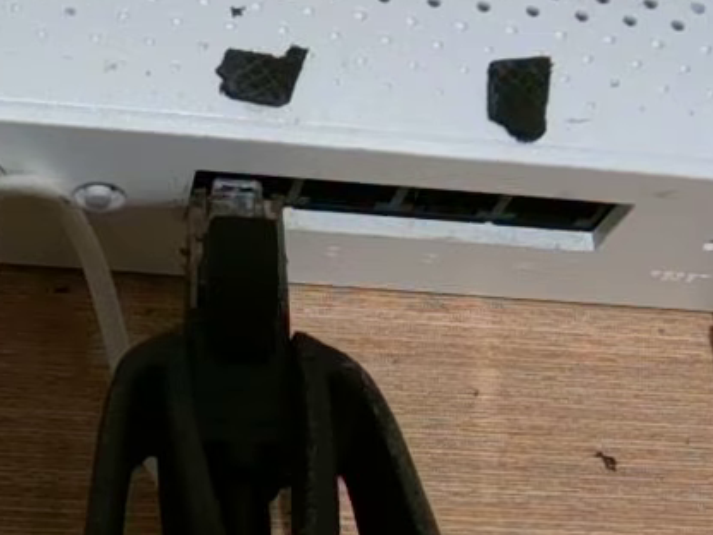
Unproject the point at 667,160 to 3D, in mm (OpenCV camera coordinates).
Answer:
(36, -12, 146)

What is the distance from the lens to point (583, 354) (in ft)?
0.571

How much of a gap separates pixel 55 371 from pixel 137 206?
2.6cm

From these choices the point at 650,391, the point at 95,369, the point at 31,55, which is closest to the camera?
the point at 31,55

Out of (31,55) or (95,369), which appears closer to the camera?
(31,55)

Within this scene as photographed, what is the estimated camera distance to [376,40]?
14.2 centimetres

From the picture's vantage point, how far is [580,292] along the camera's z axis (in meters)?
0.173

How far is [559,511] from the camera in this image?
0.528 feet

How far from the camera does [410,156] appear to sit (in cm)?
13.9

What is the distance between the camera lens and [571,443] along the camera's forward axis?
6.55 inches

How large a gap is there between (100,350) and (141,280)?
13mm

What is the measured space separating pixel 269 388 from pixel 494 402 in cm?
5.7

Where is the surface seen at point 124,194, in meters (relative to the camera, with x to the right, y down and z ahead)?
(-0.030, -0.009, 0.141)

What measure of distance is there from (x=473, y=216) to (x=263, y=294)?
0.042 meters

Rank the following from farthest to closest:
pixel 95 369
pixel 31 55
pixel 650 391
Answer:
pixel 650 391, pixel 95 369, pixel 31 55

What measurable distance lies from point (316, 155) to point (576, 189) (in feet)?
0.110

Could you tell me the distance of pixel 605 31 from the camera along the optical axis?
0.151 meters

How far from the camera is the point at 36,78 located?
129 millimetres

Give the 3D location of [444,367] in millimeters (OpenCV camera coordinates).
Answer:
(12, 15, 167)

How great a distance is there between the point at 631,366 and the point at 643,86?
4.5cm

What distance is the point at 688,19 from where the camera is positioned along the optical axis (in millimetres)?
155
